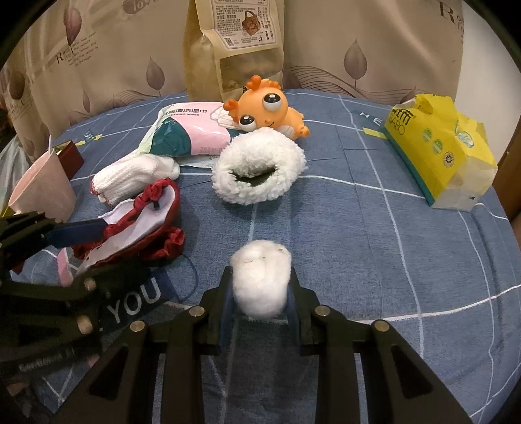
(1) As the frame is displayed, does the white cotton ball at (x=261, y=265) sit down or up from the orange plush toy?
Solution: down
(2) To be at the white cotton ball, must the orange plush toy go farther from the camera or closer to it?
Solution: closer
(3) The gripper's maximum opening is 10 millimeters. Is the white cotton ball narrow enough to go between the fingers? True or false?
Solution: false
